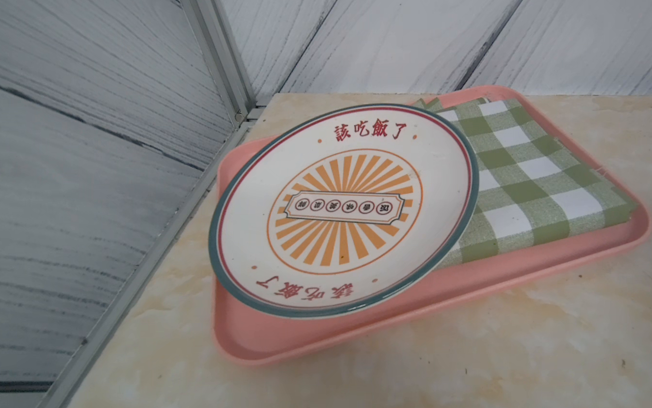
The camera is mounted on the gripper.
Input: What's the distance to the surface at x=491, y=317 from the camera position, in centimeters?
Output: From the viewpoint of this photo, the surface at x=491, y=317 is 18.2 centimeters away.
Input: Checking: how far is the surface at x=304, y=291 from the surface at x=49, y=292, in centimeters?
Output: The surface at x=304, y=291 and the surface at x=49, y=292 sit about 20.7 centimeters from each other.
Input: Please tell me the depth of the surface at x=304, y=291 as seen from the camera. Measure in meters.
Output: The surface at x=304, y=291 has a depth from the camera of 0.196 meters.
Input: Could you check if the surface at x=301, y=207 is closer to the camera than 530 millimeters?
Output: yes
